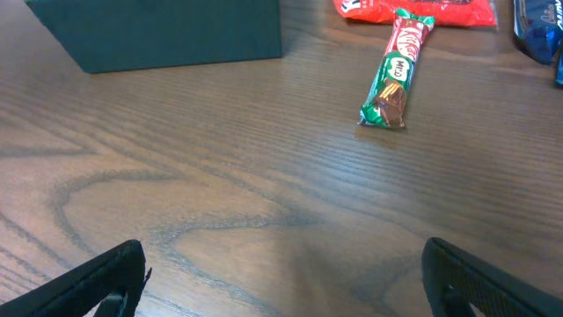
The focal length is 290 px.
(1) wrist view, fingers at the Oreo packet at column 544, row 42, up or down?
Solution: up
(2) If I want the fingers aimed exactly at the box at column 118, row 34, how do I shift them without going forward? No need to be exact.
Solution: left: 14 cm; up: 7 cm
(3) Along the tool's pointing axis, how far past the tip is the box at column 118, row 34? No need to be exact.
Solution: 20 cm
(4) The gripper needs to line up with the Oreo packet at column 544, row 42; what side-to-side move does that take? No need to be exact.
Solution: right: 22 cm
